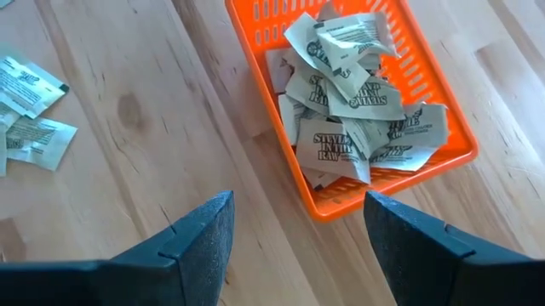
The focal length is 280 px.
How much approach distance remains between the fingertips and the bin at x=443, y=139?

Roughly 6.6 cm.

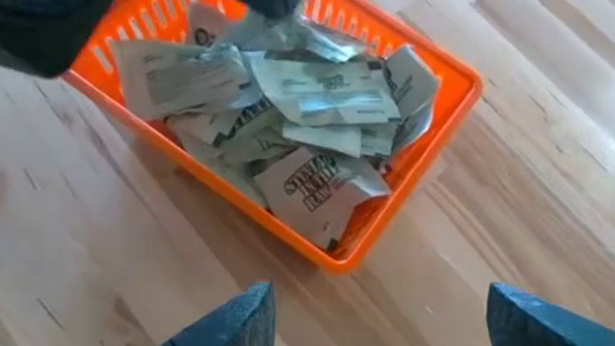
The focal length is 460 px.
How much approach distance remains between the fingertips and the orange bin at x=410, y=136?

Roughly 10.8 cm.

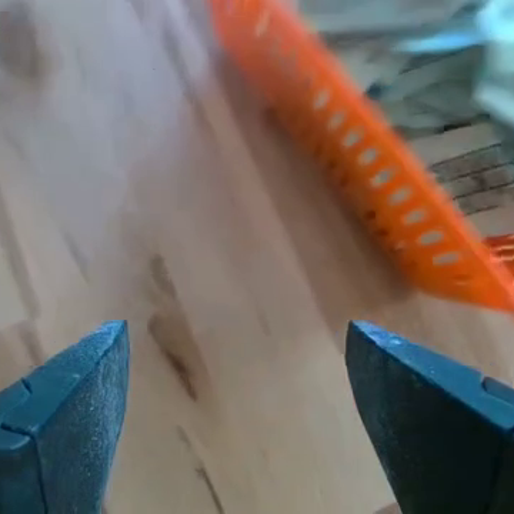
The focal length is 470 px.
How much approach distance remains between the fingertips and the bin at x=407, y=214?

Roughly 2.9 cm.

